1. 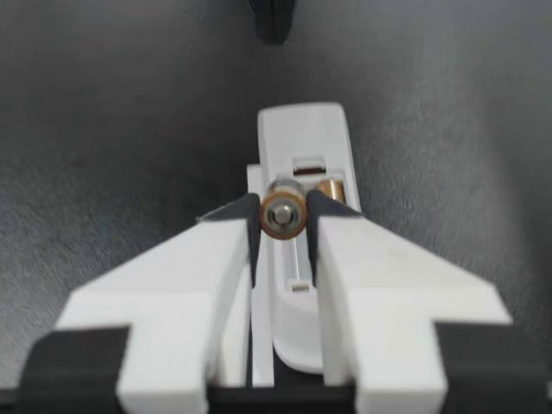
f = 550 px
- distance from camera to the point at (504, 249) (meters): 0.263
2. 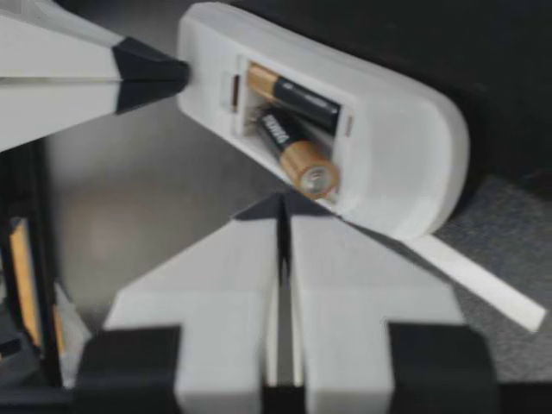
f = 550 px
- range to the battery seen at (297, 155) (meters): 0.177
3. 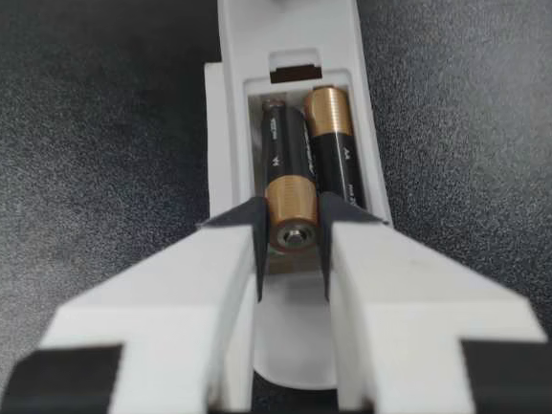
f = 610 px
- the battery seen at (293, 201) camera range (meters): 0.131
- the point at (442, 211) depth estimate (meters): 0.193
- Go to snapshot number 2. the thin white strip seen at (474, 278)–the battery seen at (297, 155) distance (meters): 0.067
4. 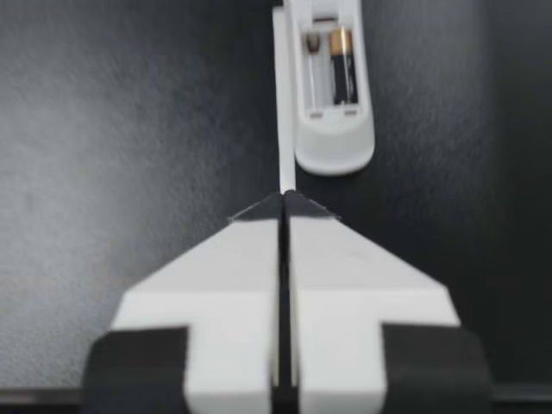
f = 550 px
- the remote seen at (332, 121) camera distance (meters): 0.311
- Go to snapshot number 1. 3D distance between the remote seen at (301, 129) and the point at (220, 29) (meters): 0.126
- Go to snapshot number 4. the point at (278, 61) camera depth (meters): 0.347
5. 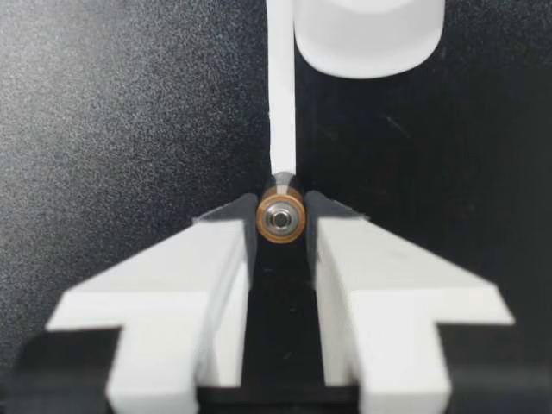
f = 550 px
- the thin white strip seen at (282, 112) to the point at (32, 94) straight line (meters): 0.088
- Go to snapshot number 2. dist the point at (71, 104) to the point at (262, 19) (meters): 0.080
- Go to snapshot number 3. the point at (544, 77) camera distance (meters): 0.210
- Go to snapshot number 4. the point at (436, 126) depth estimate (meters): 0.332
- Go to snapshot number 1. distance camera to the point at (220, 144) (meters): 0.305
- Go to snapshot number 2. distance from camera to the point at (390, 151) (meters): 0.161
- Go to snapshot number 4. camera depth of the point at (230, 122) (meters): 0.338
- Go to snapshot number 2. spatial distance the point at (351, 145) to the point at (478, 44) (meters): 0.044
